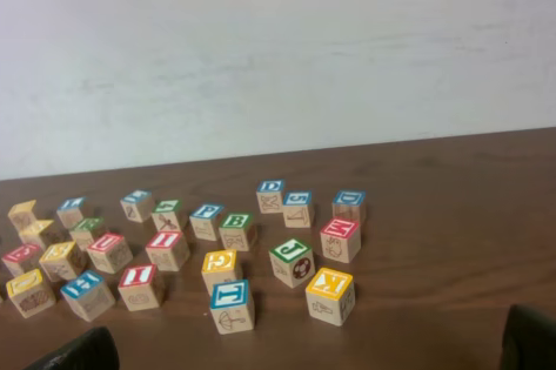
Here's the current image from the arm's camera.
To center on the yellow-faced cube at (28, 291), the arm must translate left.
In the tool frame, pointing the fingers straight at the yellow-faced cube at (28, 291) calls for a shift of 26 cm left and 15 cm down.
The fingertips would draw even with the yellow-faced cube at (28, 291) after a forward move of 22 cm.
